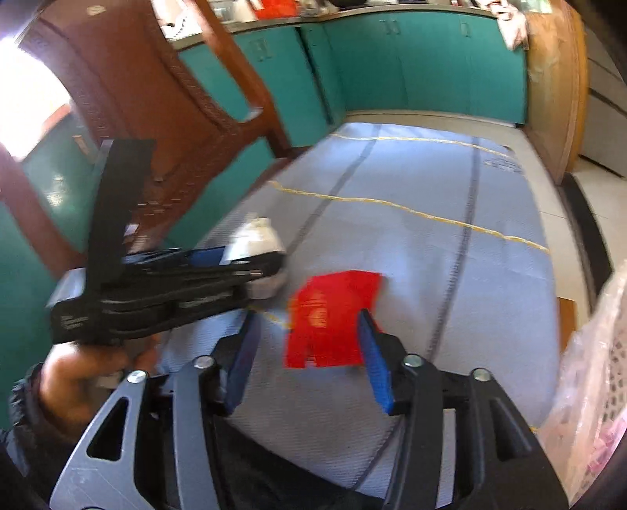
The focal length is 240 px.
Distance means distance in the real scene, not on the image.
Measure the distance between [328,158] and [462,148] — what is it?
19.7cm

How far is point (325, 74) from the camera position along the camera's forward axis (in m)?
1.124

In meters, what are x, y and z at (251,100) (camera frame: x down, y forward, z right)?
(-0.258, 0.335, -0.098)

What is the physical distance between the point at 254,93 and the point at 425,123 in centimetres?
129.5

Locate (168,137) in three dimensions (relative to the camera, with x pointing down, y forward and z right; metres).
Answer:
(-0.143, 0.231, -0.172)

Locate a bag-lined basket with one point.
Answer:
[591, 372]

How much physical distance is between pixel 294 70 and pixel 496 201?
111.7 cm

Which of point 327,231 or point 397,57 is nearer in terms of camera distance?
point 327,231

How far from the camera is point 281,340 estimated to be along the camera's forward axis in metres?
0.182

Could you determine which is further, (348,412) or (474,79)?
(474,79)

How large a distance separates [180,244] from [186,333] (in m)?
0.507

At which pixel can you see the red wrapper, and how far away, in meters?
(333,318), 0.141 meters

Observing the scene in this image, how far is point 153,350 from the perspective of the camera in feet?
0.416

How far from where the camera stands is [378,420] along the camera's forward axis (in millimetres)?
122

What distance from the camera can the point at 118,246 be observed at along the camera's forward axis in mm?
86

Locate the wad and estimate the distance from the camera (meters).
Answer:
[257,239], 0.181 meters

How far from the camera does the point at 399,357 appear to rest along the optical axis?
0.259 feet

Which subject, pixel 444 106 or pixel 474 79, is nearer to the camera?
pixel 474 79

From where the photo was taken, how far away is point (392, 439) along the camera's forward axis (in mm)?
111

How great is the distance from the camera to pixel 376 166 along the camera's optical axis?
11.58 inches
